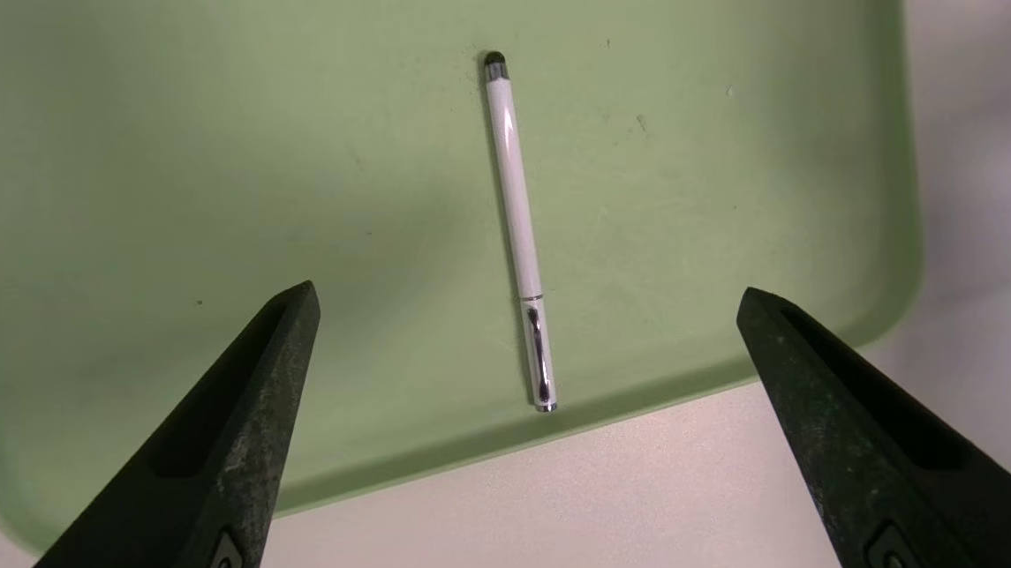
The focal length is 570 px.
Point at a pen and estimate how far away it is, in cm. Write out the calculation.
Pixel: (517, 232)
Opposite edges: (491, 52), (547, 412)
Span in pixels = √((547 - 491)² + (412 - 52)²) = 364 px
Actual span ≈ 14.0 cm
Depth = focal length · actual span / span in pixels = 570 · 14.0 / 364 = 21.9 cm
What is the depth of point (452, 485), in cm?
24.1
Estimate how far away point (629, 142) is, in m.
0.227
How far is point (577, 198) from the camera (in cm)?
22.8
